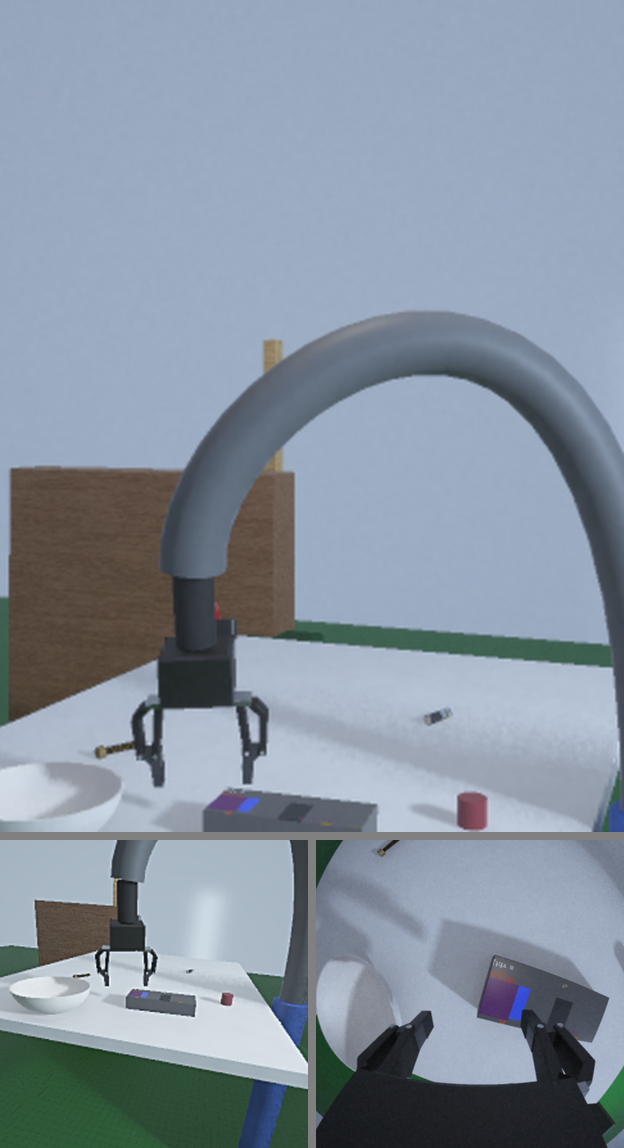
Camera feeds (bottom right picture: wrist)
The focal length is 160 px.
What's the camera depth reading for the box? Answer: It's roughly 15.8 centimeters from the lens.
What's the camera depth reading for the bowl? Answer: It's roughly 17.8 centimeters from the lens.
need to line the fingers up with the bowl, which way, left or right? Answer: The answer is left.
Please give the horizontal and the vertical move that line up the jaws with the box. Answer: Shift it 6.7 centimeters to the right and 0.9 centimeters up.
